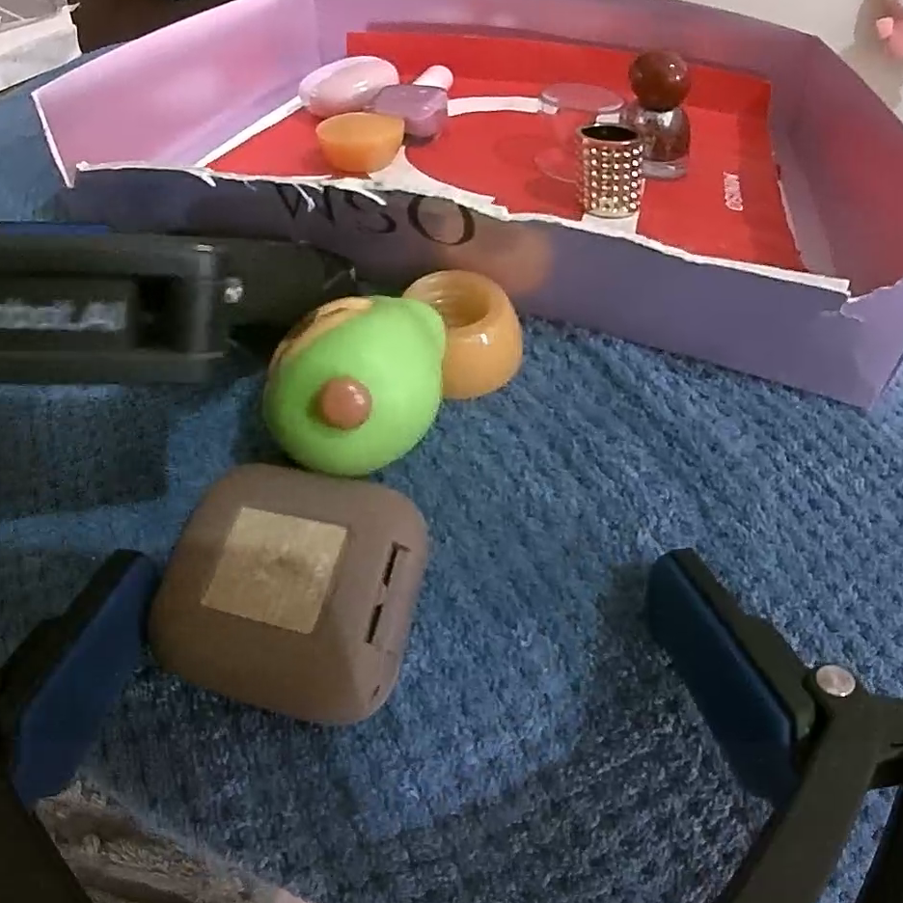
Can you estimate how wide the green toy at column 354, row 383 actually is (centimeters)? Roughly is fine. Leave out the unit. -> 4
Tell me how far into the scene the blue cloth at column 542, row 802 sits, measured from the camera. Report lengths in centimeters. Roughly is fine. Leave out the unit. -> 8
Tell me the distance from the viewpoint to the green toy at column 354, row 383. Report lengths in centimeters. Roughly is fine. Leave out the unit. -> 11
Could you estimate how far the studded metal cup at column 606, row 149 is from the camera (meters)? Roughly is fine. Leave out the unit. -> 0.19
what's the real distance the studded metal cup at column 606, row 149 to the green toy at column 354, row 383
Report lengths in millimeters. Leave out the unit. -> 139
